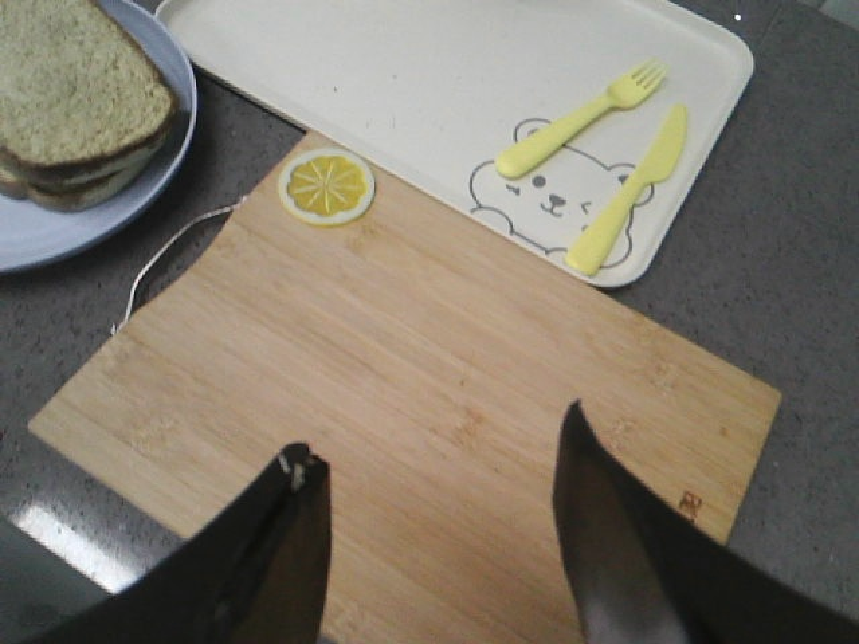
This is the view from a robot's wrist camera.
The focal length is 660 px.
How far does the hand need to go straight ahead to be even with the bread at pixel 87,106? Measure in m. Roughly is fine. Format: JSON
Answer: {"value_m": 0.29}
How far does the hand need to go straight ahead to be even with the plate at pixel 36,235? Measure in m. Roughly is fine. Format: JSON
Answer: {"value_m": 0.28}
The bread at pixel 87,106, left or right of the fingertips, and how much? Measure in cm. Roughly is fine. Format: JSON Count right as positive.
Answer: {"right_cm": -19}
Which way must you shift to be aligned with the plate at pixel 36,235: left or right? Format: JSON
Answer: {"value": "left"}
